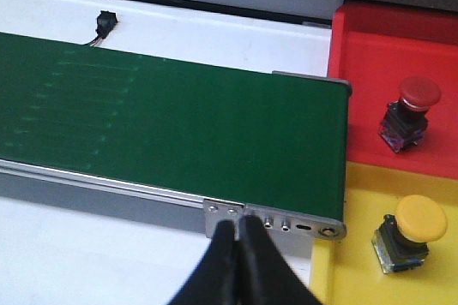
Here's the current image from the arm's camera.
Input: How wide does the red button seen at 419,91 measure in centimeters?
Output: ~3.6 cm.
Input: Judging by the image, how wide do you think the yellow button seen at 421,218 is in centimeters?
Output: ~3.6 cm.
